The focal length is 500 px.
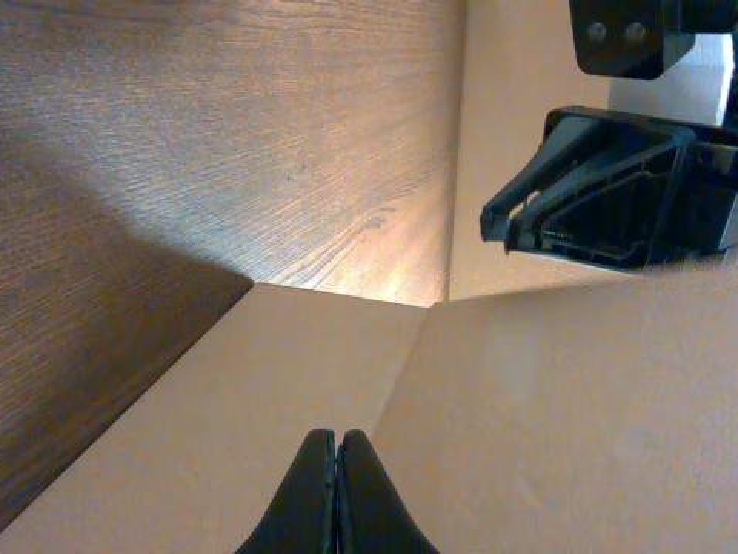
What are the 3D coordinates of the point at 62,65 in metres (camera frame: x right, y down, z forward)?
(-0.096, -0.066, 0.152)

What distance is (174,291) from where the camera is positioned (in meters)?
0.215

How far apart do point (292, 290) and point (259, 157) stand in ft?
0.239

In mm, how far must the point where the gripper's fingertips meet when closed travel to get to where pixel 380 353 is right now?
120

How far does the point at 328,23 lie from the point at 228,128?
0.426 ft

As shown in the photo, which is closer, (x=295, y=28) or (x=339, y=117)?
(x=295, y=28)

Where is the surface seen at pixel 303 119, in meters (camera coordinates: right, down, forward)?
(-0.040, -0.096, 0.304)

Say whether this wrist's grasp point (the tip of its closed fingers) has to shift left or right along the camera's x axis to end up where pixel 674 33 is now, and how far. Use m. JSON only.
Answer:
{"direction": "right", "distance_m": 0.130}

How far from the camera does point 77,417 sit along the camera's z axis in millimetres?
175

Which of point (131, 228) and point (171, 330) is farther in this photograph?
point (171, 330)

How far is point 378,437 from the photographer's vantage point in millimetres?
171

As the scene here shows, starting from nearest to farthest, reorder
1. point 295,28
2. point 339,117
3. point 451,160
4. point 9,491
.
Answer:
1. point 9,491
2. point 295,28
3. point 339,117
4. point 451,160

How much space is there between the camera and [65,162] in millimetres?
157

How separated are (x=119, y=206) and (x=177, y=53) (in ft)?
0.225

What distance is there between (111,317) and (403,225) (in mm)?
396

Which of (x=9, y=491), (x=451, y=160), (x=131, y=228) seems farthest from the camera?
(x=451, y=160)

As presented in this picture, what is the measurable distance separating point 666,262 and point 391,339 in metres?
0.131

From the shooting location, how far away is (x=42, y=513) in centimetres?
15.6

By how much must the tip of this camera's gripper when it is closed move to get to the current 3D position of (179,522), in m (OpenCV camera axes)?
(-0.054, 0.042, 0.056)

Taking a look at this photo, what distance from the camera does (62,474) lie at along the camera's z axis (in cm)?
16.9

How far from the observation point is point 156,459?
0.173 meters

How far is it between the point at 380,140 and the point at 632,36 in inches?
9.84

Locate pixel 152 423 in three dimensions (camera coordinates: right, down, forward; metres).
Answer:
(-0.084, 0.057, 0.188)

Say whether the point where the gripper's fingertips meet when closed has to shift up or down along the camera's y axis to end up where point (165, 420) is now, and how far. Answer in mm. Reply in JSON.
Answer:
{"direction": "down", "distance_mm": 22}

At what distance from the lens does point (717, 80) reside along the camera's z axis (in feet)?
0.713

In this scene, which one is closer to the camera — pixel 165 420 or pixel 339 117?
pixel 165 420

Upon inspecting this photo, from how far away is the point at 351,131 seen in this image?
0.377 m
